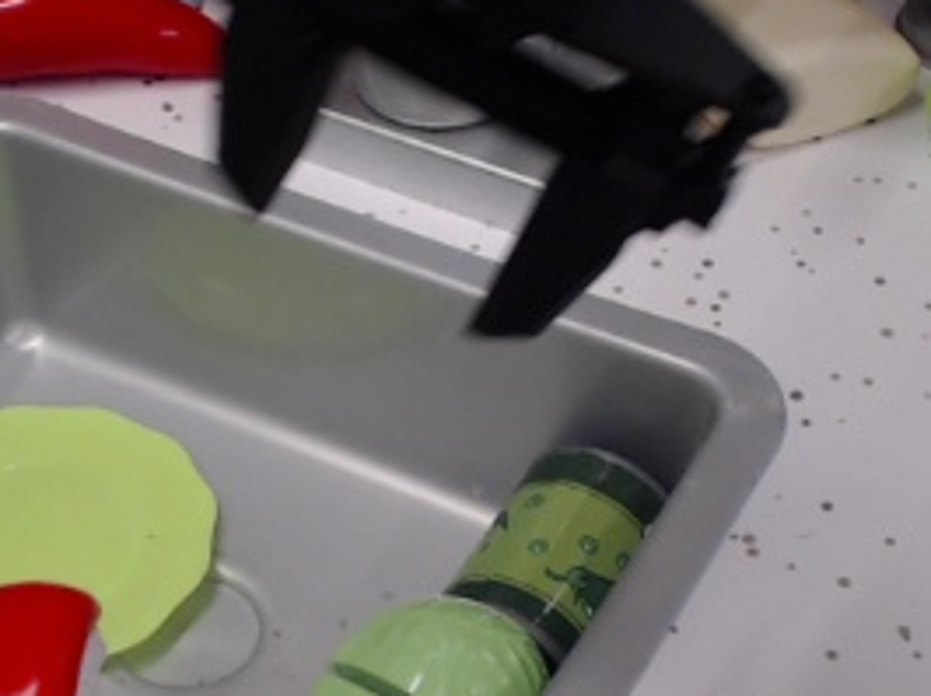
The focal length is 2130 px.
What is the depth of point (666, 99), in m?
0.344
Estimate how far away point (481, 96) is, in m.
0.351
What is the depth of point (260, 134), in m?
0.363
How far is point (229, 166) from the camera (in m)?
0.372
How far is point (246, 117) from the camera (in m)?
0.361
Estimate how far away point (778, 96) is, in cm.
33.6
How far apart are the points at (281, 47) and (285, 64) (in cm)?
0.3
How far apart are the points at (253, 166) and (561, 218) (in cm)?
5.7
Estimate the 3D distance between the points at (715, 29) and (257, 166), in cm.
8.3
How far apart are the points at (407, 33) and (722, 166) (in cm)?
5.6
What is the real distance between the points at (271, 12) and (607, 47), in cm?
5.5
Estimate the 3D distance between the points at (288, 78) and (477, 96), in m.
0.031
